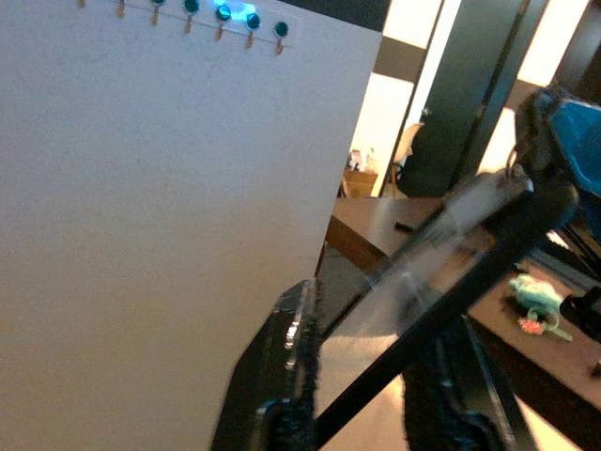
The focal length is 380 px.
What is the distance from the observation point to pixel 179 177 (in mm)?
598

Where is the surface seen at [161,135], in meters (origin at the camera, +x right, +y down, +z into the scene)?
(-0.219, -0.132, 0.561)

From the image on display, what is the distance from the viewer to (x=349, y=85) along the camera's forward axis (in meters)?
0.630

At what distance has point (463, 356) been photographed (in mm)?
75

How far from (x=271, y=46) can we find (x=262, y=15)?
42 mm

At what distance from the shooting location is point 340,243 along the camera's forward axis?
0.801 meters

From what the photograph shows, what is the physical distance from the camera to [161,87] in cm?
53.2

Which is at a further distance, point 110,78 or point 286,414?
point 110,78

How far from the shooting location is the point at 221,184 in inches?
24.66

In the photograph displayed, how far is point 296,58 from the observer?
0.579m

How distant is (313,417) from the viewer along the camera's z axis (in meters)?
0.070

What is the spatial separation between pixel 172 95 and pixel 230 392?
54.3 centimetres

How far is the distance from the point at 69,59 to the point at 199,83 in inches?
6.38

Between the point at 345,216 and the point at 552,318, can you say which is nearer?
the point at 552,318

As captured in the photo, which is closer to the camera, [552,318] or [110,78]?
[110,78]

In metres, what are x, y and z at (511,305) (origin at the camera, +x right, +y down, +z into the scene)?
(0.373, 0.149, 0.713)

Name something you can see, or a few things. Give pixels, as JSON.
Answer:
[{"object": "blurred cord", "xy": [442, 273]}]

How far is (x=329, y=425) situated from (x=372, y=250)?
2.162ft
